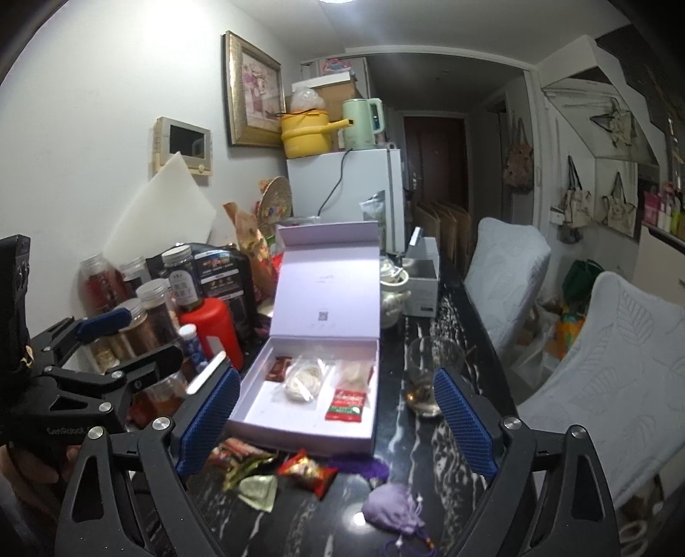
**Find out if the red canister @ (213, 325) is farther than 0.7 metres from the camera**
no

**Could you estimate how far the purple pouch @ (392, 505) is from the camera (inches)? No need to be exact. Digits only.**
9

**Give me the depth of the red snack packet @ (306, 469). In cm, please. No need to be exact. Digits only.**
28

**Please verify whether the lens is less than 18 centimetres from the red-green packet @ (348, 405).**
no

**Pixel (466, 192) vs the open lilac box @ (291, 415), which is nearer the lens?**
open lilac box @ (291, 415)

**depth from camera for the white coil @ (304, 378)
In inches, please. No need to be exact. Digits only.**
18

